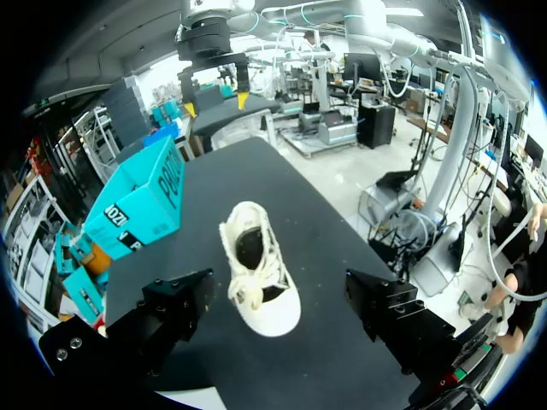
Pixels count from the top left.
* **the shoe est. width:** 8.2 cm
